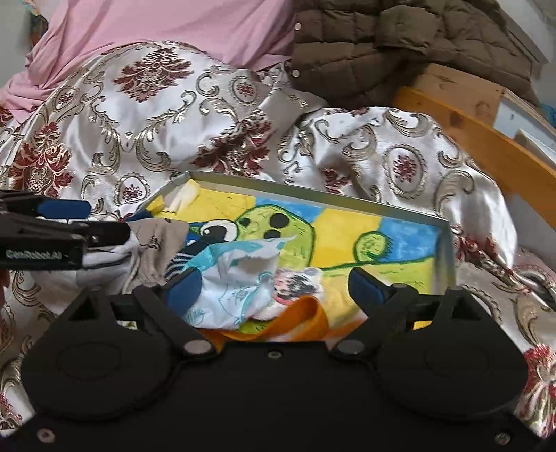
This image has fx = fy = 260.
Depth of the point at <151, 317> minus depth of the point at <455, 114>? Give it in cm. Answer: -20.7
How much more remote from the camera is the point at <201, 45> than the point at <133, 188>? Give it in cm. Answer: 27.7
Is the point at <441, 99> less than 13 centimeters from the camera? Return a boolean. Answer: false
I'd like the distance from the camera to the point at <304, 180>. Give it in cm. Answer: 31.1
